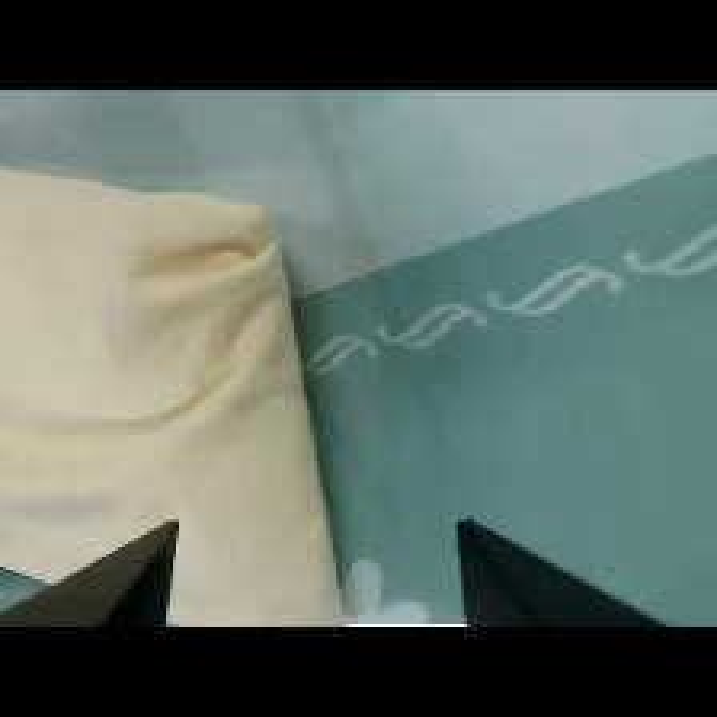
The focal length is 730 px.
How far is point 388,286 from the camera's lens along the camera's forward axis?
0.681 feet

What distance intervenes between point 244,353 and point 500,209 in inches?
3.48

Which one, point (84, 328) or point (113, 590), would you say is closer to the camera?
point (113, 590)

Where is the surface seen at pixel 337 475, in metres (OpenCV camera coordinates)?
(0.009, 0.025, 0.242)

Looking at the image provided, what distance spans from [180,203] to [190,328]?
3.8 centimetres

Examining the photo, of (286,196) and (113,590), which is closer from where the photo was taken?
(113,590)

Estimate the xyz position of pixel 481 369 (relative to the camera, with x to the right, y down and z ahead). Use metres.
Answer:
(0.046, -0.008, 0.200)

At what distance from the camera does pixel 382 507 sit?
23.5 cm

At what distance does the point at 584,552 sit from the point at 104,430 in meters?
0.160

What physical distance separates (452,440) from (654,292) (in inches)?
2.68

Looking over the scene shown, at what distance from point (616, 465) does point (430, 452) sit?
2.07 inches

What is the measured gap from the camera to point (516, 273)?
18.5cm

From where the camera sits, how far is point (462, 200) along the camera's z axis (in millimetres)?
187

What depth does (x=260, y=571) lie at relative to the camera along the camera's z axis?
0.249 metres

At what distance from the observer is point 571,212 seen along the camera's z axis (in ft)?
0.567

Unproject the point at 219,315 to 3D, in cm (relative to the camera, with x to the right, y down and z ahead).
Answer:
(-2.8, -2.5, 22.5)

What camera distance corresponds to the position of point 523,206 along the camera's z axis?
17.9 centimetres

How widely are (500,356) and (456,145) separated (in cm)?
5.5

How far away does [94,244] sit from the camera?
235 mm

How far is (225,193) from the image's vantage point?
0.228 metres
